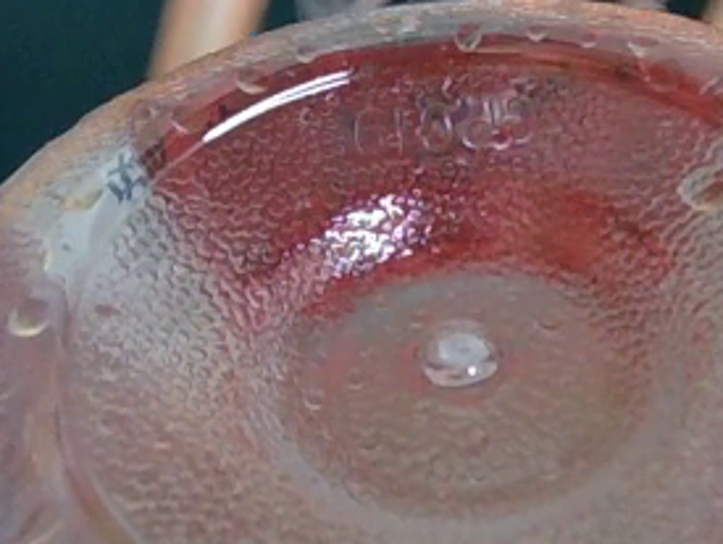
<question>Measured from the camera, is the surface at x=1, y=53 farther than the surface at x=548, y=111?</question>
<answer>Yep.</answer>
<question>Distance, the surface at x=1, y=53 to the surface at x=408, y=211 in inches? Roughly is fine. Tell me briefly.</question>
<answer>Around 18 inches.</answer>
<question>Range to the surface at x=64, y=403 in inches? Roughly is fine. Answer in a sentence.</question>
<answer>The surface at x=64, y=403 sits about 3 inches away.</answer>
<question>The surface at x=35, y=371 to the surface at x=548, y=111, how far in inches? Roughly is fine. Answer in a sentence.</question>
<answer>I'd say 2 inches.</answer>
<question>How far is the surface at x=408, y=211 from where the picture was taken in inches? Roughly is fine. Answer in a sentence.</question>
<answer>It's roughly 4 inches from the lens.</answer>
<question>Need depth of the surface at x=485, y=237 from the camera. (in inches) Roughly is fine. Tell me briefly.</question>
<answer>Depth: 4 inches.</answer>
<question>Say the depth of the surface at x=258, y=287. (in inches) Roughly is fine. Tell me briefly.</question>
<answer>Roughly 4 inches from the viewpoint.</answer>
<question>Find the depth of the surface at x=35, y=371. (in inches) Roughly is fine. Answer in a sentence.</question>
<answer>The camera is 3 inches from the surface at x=35, y=371.</answer>
